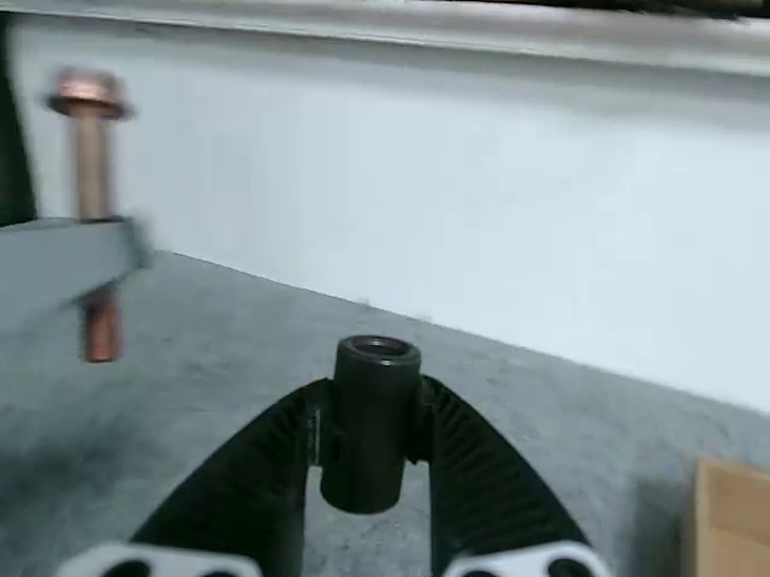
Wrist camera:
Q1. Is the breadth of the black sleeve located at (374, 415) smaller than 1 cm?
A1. No

